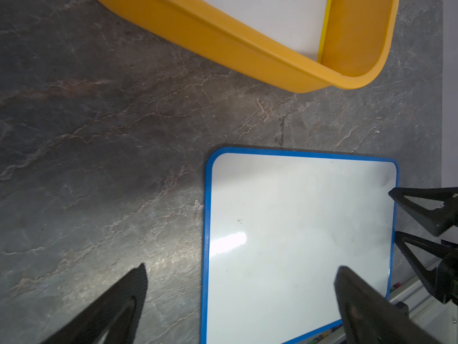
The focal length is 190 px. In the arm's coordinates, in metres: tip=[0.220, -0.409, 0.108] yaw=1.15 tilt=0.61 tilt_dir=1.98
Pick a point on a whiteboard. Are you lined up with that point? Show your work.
Whiteboard: pixel (300, 213)
Going straight down, the gripper lands at: (193, 225)
Offset right in the picture ≈ 0.121 m
Offset up in the picture ≈ -0.001 m
Picture right, in the arm's axes = (cos(yaw), sin(yaw)) = (cos(1.15), sin(1.15)) = (0.408, 0.913)
Picture up, in the arm's axes = (-sin(yaw), cos(yaw)) = (-0.913, 0.408)
Move = offset right · picture right + offset up · picture up = 0.121 · (0.408, 0.913) + (-0.001) · (-0.913, 0.408) = (0.050, 0.110) m
Goal = tip + move = (0.220, -0.409) + (0.050, 0.110) = (0.270, -0.299) m
Length of the move = √(0.050² + 0.110²) = 0.121 m
Lined up (within 0.02 m)? 0.121 ≥ 0.02, so no
